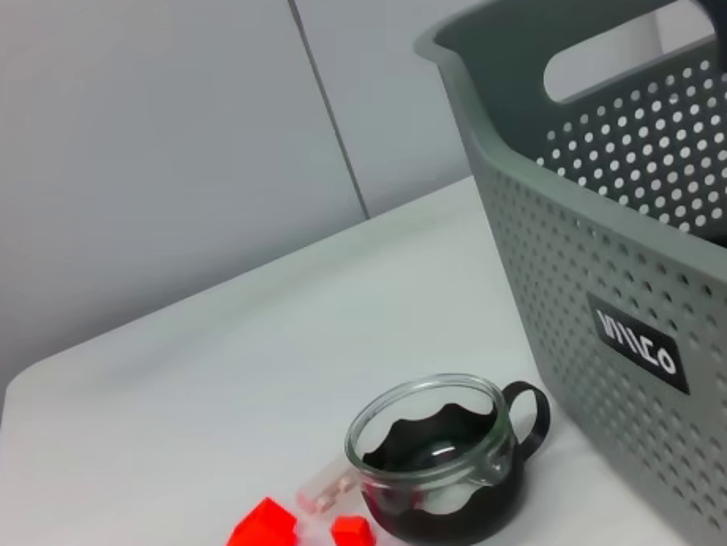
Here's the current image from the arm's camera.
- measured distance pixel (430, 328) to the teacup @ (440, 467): 0.203 m
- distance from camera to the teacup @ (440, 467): 0.401 m
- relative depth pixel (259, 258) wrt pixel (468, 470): 0.397 m
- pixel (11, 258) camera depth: 0.748 m
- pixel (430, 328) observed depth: 0.599 m
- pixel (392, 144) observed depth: 0.786 m
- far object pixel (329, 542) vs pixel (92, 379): pixel (92, 379)
